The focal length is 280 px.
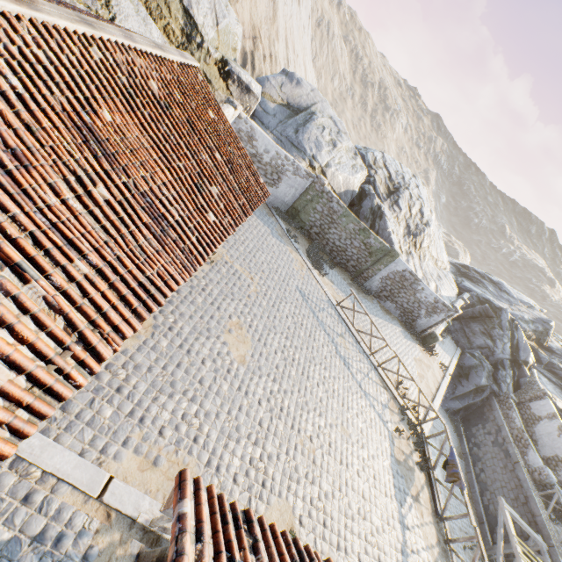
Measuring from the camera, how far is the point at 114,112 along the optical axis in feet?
15.3

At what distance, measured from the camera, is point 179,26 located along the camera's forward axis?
12.1m

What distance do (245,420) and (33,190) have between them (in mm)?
6571

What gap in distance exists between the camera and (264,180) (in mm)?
16344

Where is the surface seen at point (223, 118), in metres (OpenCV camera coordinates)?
(-1.74, -4.94, 8.52)

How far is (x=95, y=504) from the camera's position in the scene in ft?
15.4

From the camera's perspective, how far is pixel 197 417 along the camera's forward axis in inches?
261

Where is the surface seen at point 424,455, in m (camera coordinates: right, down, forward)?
(5.91, 7.18, 11.57)

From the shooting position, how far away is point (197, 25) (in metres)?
12.2

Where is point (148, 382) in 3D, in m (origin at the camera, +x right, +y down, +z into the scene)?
(-3.02, 2.32, 6.41)

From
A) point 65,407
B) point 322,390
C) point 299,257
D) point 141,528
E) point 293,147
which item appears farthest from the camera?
point 293,147

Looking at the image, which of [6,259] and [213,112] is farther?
[213,112]

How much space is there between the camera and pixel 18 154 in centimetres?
317

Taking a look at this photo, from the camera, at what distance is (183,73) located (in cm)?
735

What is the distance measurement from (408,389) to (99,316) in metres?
14.8

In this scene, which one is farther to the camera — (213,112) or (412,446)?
(412,446)

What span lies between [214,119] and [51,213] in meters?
6.06

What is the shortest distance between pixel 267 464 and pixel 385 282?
561 inches

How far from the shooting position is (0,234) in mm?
2824

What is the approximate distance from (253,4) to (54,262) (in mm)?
39169

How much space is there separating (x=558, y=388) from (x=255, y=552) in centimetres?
3663

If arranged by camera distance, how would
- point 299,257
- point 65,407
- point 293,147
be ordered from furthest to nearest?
point 293,147, point 299,257, point 65,407

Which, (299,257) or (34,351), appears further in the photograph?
(299,257)
